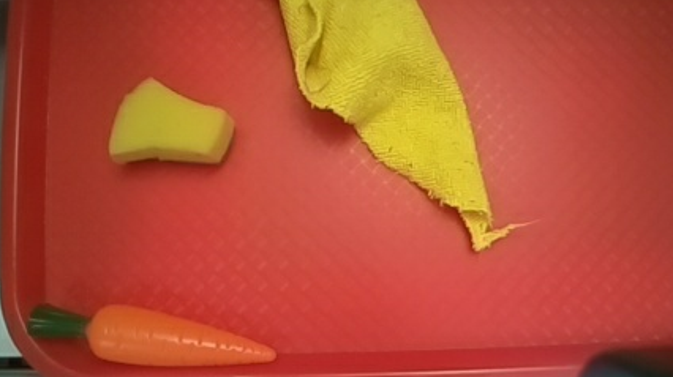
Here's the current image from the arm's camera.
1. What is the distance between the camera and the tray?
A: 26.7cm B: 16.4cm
A
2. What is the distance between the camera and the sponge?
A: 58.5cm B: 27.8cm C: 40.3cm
B
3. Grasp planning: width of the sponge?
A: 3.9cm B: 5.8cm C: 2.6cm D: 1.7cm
A
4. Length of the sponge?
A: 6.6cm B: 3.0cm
A
